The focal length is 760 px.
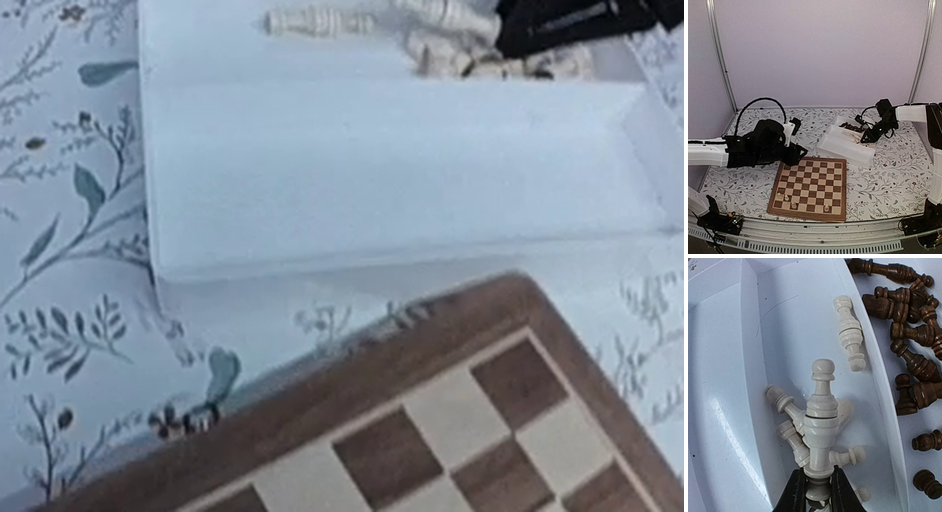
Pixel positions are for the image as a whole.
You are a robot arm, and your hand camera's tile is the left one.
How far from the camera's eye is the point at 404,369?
27.5 cm

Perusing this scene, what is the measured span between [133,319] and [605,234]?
0.226 m

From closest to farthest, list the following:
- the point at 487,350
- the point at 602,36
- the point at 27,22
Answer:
the point at 487,350, the point at 602,36, the point at 27,22

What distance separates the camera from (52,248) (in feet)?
1.004

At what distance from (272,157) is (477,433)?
160 mm

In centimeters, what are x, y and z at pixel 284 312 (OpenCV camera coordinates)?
(-2.3, 2.3, 30.7)

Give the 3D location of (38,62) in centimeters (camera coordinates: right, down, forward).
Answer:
(-15.6, -10.2, 36.3)

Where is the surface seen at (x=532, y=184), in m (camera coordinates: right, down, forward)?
(0.094, -0.036, 0.366)

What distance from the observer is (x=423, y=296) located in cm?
31.6

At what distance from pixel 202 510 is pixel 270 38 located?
25.6 cm

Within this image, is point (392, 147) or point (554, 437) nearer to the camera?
point (554, 437)

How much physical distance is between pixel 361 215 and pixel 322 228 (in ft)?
0.066

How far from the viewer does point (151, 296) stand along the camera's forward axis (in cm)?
30.2

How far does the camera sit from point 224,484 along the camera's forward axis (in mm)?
240

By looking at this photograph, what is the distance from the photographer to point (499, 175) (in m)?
0.366

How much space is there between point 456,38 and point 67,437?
0.293 metres

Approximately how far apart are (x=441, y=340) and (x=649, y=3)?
19.5 centimetres

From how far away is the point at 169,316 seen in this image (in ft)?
0.963

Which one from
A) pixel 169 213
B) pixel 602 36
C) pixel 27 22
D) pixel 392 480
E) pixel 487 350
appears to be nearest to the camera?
pixel 392 480

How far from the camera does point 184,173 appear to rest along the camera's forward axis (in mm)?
335

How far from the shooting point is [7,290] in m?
0.292

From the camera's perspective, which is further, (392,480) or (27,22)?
(27,22)

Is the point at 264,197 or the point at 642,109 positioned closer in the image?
the point at 264,197
